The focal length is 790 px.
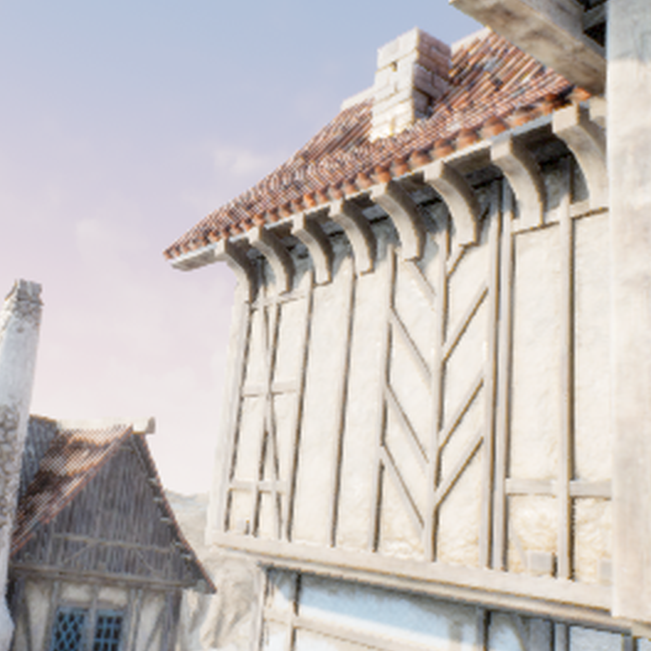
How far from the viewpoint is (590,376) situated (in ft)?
17.5

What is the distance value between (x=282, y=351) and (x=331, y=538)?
187cm

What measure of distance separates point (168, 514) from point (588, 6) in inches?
509

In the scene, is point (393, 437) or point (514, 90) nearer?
point (393, 437)

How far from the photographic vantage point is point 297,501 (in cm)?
689

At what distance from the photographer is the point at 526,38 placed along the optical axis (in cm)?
467

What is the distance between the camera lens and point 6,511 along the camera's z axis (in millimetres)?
12696

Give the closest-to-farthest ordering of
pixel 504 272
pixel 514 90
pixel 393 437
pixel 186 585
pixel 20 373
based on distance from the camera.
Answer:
1. pixel 504 272
2. pixel 393 437
3. pixel 514 90
4. pixel 20 373
5. pixel 186 585

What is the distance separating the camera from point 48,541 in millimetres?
13647

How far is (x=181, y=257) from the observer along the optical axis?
28.6 feet

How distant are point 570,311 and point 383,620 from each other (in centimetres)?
295

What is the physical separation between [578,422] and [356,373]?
1945 millimetres

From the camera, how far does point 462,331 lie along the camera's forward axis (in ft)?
20.0

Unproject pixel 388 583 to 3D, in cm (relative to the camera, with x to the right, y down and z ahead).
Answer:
(38, 188, 608)

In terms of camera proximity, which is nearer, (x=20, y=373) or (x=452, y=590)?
(x=452, y=590)

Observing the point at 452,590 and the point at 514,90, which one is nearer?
the point at 452,590

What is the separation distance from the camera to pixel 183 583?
15842mm

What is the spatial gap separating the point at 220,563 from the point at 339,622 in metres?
53.5

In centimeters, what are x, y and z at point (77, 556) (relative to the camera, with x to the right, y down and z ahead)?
(-467, 430, 1410)

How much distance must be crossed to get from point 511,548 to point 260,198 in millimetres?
4359

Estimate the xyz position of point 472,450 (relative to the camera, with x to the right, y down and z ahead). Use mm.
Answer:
(907, 842, 5757)

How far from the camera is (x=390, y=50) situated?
8511 mm

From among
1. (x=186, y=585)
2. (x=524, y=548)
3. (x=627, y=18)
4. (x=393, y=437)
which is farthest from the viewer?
(x=186, y=585)
